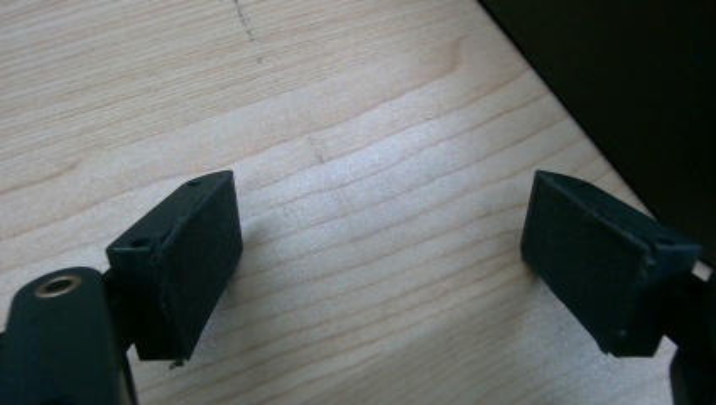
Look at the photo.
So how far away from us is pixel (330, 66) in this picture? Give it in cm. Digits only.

12.8

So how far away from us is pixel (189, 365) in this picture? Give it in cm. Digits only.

8.9

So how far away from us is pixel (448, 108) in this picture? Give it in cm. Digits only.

12.1

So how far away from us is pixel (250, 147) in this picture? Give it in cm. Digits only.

11.4

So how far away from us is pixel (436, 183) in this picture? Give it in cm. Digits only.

11.0

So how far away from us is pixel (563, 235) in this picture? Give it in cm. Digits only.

7.8

